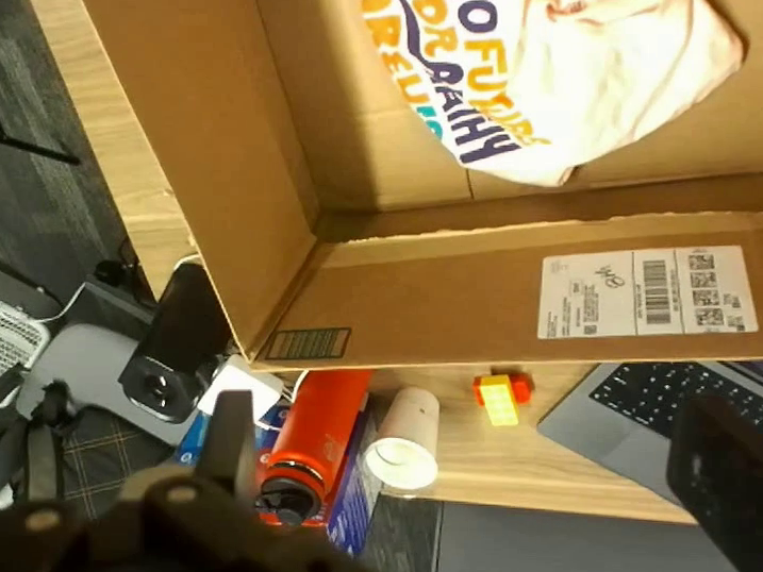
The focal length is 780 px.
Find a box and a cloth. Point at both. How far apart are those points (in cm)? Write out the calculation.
Box: pixel (433, 289), depth: about 68.9 cm
Cloth: pixel (580, 82), depth: about 65.3 cm
Gap in the image plane: about 20.9 cm
Depth gap = 68.9 - 65.3 = 3.6 cm
Straight-line distance = sqrt(gap in the image plane^2 + depth gap^2) = sqrt(20.9^2 + 3.6^2) = 21.2 cm
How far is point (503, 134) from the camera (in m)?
0.70
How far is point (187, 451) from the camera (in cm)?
102.3
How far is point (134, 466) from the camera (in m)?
1.57
